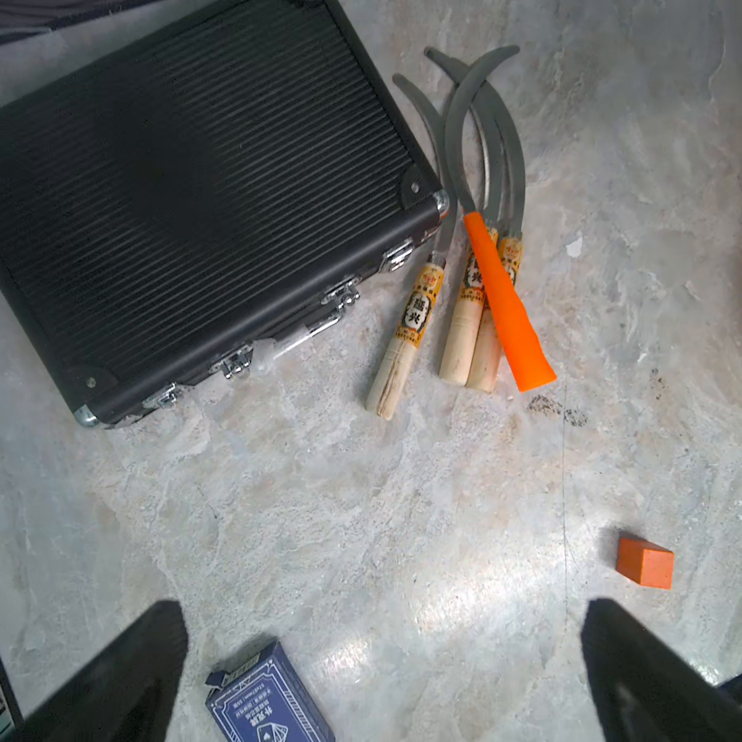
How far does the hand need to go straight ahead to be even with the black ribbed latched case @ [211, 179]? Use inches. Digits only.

10.0

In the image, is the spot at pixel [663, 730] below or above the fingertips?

below

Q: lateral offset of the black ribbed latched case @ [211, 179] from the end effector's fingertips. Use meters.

left 0.118

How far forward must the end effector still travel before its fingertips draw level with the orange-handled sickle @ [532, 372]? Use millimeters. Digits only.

223

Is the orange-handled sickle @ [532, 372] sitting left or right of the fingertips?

right

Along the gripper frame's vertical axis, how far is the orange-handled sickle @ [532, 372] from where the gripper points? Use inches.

down 2.0

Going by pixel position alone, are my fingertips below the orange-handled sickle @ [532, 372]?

yes

